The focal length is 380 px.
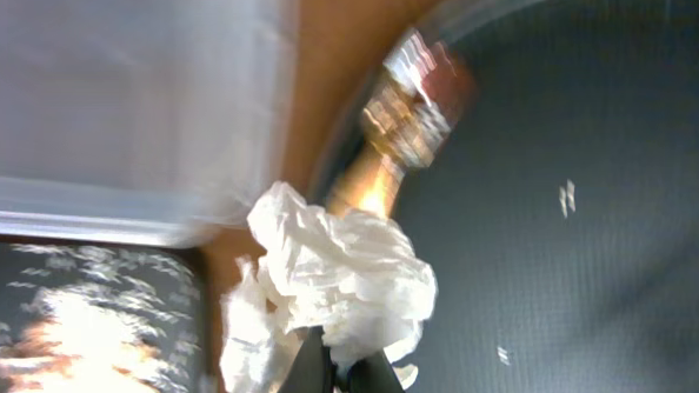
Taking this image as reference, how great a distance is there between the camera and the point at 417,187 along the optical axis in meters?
0.22

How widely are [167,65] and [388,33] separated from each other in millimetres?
131

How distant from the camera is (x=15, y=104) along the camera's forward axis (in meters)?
0.24

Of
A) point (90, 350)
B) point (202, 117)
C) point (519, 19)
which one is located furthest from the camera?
point (90, 350)

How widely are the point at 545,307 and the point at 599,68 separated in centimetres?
13.4

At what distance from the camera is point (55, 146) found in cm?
23.6

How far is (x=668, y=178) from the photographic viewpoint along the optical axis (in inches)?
8.11

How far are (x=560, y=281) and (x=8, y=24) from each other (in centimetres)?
36.3

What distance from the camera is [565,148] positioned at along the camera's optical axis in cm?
21.0

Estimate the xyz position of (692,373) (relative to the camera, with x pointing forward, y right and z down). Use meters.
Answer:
(0.216, 0.194, 0.100)

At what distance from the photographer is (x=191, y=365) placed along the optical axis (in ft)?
0.80

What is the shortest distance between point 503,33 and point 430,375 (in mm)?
200

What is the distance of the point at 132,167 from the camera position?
0.23 meters

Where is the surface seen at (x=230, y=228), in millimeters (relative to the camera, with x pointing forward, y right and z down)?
(233, -73, 20)

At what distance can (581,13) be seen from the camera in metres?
0.20

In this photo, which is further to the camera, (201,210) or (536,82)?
(201,210)

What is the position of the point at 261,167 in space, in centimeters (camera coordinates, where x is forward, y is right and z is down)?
(22.8, -5.2, -1.7)

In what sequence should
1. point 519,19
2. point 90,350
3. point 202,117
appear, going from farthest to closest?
point 90,350 > point 202,117 > point 519,19

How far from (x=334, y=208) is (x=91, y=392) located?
0.21m

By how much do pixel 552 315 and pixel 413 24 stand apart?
182 mm

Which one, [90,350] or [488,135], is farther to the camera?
[90,350]

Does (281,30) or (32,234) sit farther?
(32,234)

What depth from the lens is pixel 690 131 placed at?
20.3 centimetres
